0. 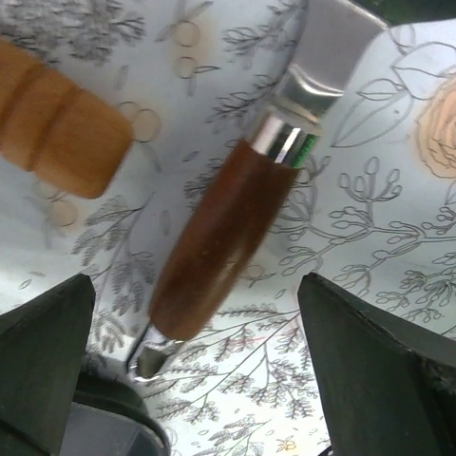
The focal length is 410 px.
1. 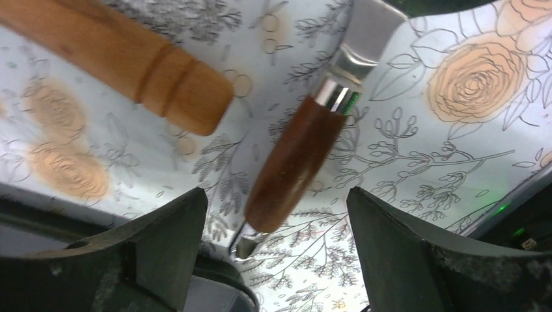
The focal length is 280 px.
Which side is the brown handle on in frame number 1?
left
